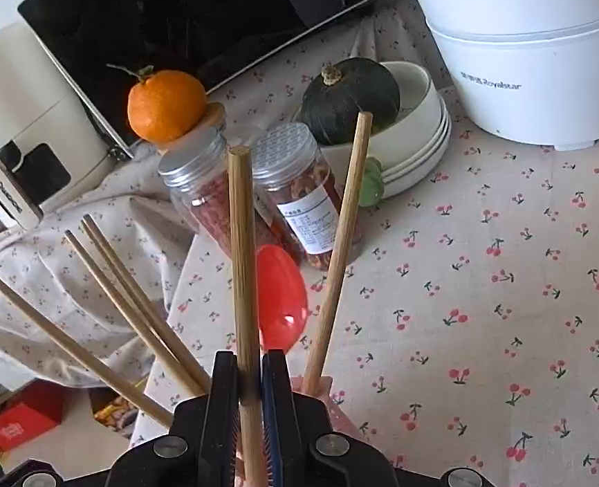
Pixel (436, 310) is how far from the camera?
I'd estimate 29.5 centimeters.
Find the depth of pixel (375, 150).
Roughly 34.5 centimeters from the viewpoint.
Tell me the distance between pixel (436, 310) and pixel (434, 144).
I'd say 15.3 centimeters.
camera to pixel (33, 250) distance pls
I'd estimate 54.6 centimeters.
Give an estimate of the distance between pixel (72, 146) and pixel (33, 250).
My estimate is 16.6 centimeters.
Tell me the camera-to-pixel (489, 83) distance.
Maybe 32.0 centimeters.
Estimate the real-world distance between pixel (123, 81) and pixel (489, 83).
That's roughly 39.8 centimeters.
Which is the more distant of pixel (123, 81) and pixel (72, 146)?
Pixel (72, 146) is the farther one.
